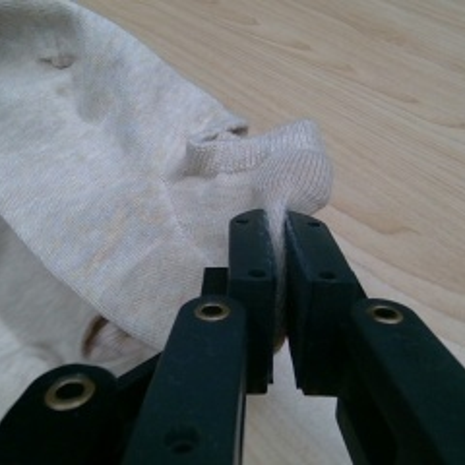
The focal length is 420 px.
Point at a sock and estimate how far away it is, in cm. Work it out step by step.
Location: (115, 165)
Edges: (24, 240), (173, 69)
Span in the image = √((173 - 24)² + (240 - 69)²) = 227 px
True span ≈ 7.4 cm
Depth = focal length × true span / span in the image = 420 × 7.4 / 227 = 13.7 cm
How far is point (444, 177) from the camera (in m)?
0.23
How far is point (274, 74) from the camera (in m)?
0.28
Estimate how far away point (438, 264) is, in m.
0.19
